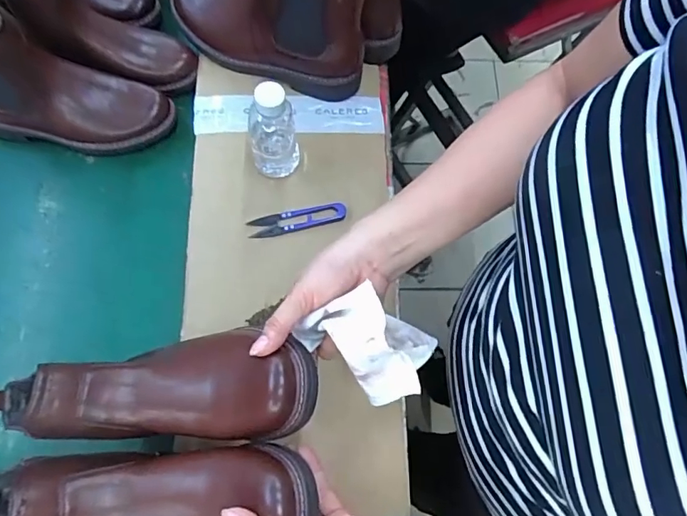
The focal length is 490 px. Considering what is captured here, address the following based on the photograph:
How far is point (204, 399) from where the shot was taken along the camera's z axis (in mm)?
410

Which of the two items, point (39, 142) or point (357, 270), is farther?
point (39, 142)

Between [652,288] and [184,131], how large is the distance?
23.86 inches

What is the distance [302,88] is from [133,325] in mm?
380

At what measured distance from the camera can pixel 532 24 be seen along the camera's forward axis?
77.1 cm

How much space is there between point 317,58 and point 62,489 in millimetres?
508

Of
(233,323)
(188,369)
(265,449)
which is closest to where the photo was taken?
(265,449)

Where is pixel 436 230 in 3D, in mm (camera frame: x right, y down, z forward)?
(75, -22, 395)

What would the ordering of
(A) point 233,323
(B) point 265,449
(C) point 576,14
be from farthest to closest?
(C) point 576,14 > (A) point 233,323 > (B) point 265,449

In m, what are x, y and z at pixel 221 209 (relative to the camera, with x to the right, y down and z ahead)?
(-0.148, -0.059, 0.596)

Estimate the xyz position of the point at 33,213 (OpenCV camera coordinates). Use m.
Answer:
(-0.398, -0.057, 0.629)

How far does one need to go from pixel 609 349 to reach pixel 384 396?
179 mm

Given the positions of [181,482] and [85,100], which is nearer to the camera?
[181,482]

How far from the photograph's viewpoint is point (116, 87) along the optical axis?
2.084 ft

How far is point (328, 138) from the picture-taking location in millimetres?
645

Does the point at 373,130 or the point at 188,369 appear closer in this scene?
the point at 188,369

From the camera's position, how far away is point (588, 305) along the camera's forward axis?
25.8 centimetres

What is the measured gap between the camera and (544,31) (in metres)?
0.796

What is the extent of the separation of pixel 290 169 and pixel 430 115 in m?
0.742

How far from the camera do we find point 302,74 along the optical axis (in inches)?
24.76

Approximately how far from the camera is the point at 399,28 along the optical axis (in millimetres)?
651

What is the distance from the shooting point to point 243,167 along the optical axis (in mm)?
616

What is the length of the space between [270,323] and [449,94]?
2.897 ft
